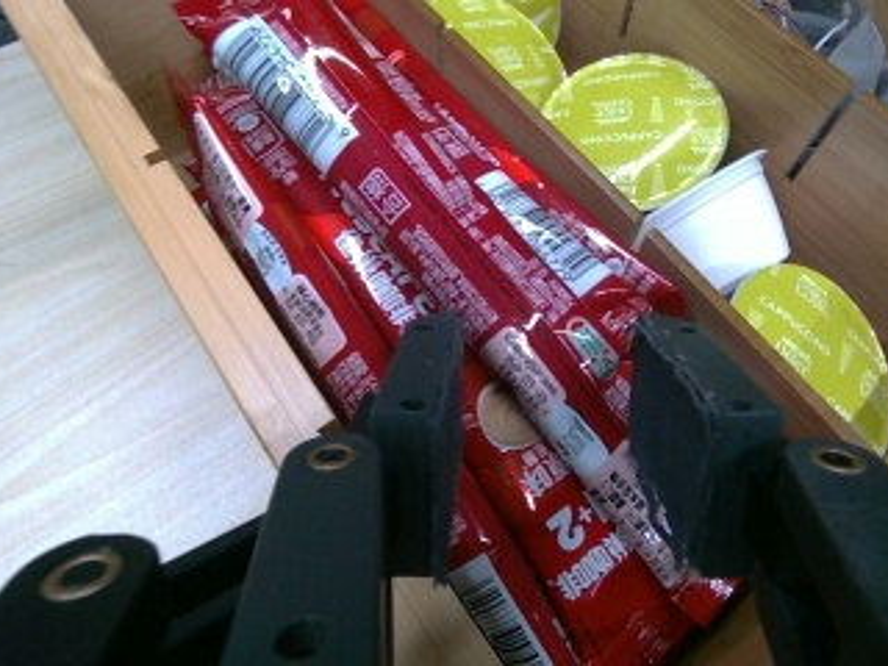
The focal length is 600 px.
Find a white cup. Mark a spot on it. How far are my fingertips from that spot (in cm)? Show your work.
Where the fingertips would meet: at (550, 373), depth ≈ 11.4 cm
White cup: at (728, 215), depth ≈ 14.8 cm
Forward = object depth - fingertip depth = 14.8 - 11.4 = 3.4 cm
Right of the fingertips ≈ 4.7 cm
Down from the fingertips ≈ -3.7 cm
Straight-line distance = √(forward² + right² + down²) = √(3.4² + 4.7² + (-3.7)²) = 6.9 cm
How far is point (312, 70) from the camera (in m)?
0.13
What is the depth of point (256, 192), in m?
0.12
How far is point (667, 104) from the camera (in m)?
0.17
